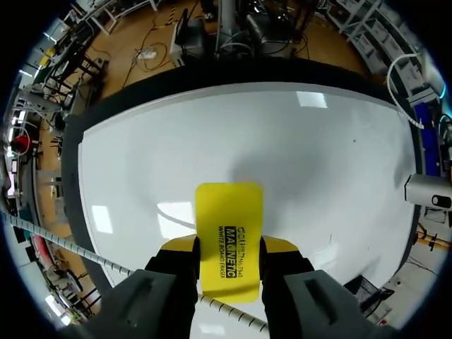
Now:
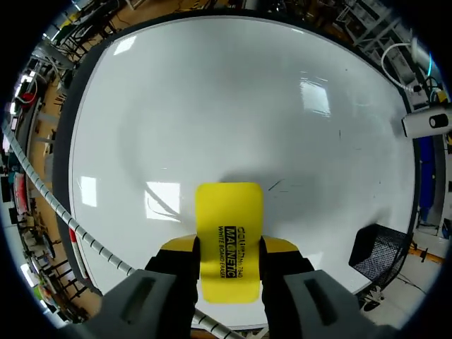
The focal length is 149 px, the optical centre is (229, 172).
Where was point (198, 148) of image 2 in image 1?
hidden
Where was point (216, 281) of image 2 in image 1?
moved
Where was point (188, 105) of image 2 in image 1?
hidden
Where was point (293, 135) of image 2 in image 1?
hidden
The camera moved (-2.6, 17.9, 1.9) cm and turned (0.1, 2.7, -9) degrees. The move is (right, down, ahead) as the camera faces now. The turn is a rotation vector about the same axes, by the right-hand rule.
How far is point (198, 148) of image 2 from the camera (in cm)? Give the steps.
Same point in image 1: hidden, so can't triangulate
Estimated depth ≈ 15.8 cm
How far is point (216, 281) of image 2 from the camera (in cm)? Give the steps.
Same point in image 1: it moved, so can't triangulate
Estimated depth ≈ 9.2 cm
